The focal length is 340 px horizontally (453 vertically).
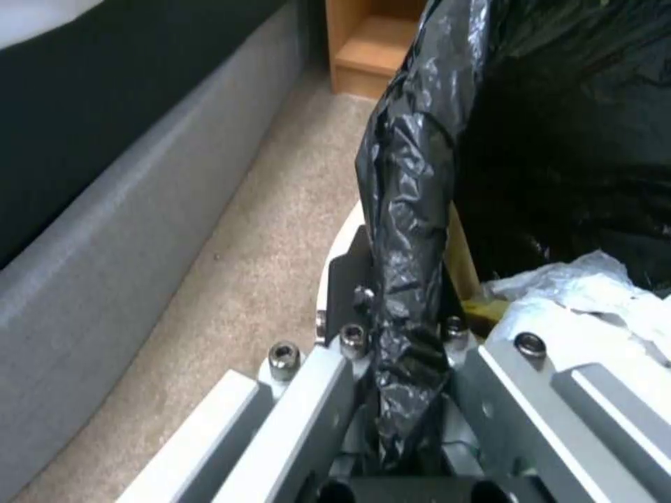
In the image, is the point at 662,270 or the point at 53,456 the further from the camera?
the point at 53,456

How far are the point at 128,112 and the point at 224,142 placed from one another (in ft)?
0.543

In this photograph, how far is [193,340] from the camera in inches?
19.23

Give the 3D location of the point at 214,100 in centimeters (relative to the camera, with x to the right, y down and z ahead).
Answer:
(-18.7, -18.4, 53.2)

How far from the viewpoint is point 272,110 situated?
2.356 feet

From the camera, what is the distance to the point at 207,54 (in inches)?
20.28

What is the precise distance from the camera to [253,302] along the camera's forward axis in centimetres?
50.3

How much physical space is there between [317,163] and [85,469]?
1.613 ft

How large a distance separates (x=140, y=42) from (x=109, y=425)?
14.54 inches

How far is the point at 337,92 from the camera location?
795 millimetres

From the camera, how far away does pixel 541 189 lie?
0.817 ft

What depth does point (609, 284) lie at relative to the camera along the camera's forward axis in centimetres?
20.5

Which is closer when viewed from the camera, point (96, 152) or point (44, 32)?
point (44, 32)

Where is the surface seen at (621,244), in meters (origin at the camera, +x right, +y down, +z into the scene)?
(0.201, -0.006, 0.234)

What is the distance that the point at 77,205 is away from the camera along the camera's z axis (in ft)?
1.276

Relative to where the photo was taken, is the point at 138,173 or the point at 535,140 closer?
the point at 535,140

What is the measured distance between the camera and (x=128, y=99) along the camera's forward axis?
42.0cm

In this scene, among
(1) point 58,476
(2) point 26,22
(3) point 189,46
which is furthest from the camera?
(3) point 189,46

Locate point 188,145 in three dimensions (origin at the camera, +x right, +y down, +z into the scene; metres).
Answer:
(-0.213, -0.121, 0.495)

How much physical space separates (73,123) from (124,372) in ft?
0.841

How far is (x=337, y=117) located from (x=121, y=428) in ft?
1.877

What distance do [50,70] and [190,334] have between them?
286 millimetres

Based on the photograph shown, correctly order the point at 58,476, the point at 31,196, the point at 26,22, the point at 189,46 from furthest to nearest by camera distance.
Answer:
the point at 189,46 > the point at 58,476 > the point at 31,196 > the point at 26,22
